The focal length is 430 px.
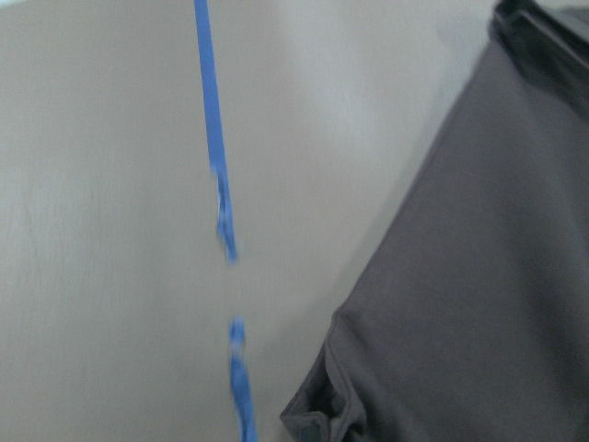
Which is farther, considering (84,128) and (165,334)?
(84,128)

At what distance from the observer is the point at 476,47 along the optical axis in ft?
0.858

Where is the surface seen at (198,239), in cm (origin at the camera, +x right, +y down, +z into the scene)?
(-5.5, 0.9, 24.2)

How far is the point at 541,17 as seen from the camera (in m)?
0.256

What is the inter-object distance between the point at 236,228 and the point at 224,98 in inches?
3.65

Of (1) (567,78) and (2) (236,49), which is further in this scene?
(2) (236,49)

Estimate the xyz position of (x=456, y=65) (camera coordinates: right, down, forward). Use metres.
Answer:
(0.098, -0.095, 0.259)

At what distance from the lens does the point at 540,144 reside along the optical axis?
229mm

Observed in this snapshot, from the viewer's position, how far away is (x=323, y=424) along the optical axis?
0.626 ft

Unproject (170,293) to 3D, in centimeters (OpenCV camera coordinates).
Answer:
(-6.7, 3.8, 23.2)

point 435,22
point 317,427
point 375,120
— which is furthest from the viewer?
point 435,22

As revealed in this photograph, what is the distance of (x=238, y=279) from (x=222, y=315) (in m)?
0.020

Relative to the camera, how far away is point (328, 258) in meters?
0.225

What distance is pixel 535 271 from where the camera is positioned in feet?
0.679

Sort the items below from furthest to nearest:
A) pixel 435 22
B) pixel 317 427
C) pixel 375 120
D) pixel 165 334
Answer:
pixel 435 22 > pixel 375 120 > pixel 165 334 > pixel 317 427

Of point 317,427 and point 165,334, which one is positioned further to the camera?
point 165,334

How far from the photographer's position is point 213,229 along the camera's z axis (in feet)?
0.796

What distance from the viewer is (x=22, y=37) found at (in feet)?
1.102

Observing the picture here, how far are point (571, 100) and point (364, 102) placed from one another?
113 millimetres

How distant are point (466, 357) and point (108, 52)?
30.8cm

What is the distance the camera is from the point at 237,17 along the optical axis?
30.4 centimetres

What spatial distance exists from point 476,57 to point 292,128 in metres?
0.119

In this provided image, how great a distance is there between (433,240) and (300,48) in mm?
155
